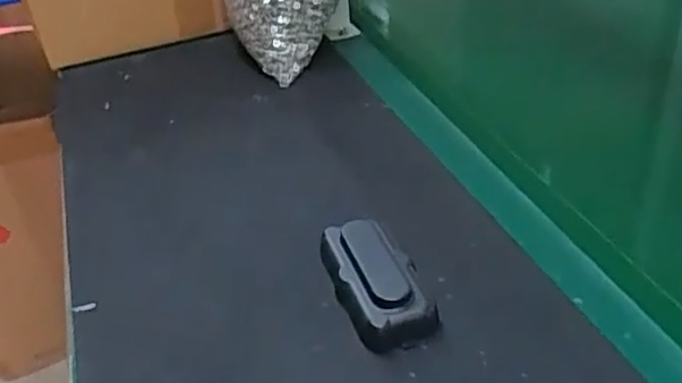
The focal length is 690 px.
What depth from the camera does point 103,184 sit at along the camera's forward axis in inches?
24.25

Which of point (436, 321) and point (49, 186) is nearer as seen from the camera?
point (436, 321)

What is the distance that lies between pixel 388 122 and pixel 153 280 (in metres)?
0.27

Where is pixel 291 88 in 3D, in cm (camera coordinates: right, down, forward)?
(-5.1, -10.7, 72.4)

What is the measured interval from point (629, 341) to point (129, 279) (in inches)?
13.32

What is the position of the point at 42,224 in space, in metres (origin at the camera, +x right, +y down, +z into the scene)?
(-0.515, 0.058, 1.197)

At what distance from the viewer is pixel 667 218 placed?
5.404 feet

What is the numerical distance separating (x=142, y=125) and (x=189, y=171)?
91 millimetres

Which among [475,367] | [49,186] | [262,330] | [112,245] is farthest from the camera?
[49,186]

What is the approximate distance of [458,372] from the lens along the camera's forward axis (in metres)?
0.40

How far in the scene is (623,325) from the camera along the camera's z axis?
0.43 meters

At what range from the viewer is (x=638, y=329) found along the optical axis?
1.397 feet

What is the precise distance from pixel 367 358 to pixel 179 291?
15.5cm

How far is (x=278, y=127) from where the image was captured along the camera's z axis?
2.239ft

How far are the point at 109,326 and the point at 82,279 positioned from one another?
0.05 meters

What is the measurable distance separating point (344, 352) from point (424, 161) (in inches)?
9.10

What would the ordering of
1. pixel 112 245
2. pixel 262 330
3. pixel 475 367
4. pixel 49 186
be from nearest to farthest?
pixel 475 367 < pixel 262 330 < pixel 112 245 < pixel 49 186

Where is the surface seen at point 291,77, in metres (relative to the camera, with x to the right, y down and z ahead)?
(-0.052, -0.121, 0.735)

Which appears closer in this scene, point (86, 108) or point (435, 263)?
point (435, 263)

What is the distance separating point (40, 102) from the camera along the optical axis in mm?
1438

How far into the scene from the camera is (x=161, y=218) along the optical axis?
0.58 meters

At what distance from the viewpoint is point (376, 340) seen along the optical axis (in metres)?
0.42

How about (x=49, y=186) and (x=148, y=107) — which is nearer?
(x=148, y=107)
